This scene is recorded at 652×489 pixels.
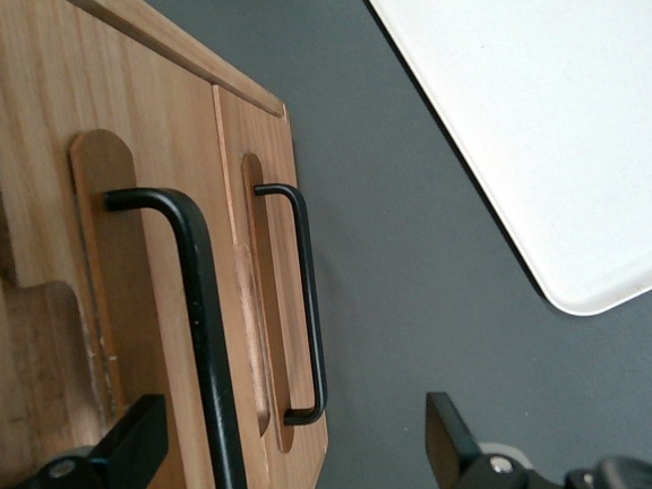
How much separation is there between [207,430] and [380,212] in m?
0.289

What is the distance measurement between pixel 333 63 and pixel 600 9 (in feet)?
0.726

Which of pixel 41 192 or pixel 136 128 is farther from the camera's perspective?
pixel 136 128

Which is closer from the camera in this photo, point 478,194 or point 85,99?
point 85,99

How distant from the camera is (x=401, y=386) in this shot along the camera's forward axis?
1.411 ft

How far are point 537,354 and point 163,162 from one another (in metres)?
0.365

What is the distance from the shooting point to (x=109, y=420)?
14.3cm

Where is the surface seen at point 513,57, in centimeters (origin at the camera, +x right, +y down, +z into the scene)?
(15.8, -15.9, 37.1)

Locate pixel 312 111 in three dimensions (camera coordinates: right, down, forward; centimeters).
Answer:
(-1.2, -12.5, 41.1)

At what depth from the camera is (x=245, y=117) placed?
11.78 inches

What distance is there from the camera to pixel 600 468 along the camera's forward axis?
3.67 inches

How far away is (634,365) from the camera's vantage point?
38.6cm

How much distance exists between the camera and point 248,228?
28.6 cm

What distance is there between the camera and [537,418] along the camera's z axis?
0.408m

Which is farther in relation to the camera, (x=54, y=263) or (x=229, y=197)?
(x=229, y=197)

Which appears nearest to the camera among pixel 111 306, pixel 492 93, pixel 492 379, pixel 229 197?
pixel 111 306

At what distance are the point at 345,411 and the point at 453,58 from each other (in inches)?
13.82

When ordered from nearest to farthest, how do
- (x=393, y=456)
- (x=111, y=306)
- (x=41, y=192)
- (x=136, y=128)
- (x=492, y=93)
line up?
(x=41, y=192), (x=111, y=306), (x=136, y=128), (x=492, y=93), (x=393, y=456)

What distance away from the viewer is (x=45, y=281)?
0.411ft

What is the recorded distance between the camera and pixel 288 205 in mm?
364

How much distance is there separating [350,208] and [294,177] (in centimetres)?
6.0

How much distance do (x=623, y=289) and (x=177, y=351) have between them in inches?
14.78

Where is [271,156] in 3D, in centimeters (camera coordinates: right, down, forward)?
(-4.3, -6.9, 34.5)
